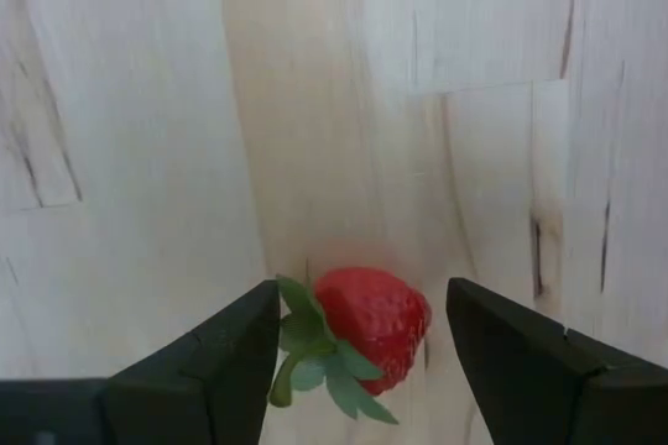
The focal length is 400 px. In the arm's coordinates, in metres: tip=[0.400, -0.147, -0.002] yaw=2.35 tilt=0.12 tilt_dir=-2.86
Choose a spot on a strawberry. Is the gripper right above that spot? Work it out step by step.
Strawberry: at (370, 324)
Where the gripper would land: (365, 293)
Error right in the picture ≈ 0.001 m
Error up in the picture ≈ -0.006 m
Picture right, in the arm's axes = (cos(yaw), sin(yaw)) = (cos(2.35), sin(2.35)) = (-0.703, 0.711)
Picture up, in the arm's axes = (-sin(yaw), cos(yaw)) = (-0.711, -0.703)
Move = error right × picture right + error up × picture up = 0.001 × (-0.703, 0.711) + (-0.006) × (-0.711, -0.703) = (0.004, 0.005) m
Target = tip + move = (0.400, -0.147) + (0.004, 0.005) = (0.404, -0.142) m
Length of the move = √(0.004² + 0.005²) = 0.006 m
Lined up (within 0.02 m)? 0.006 < 0.02, so yes
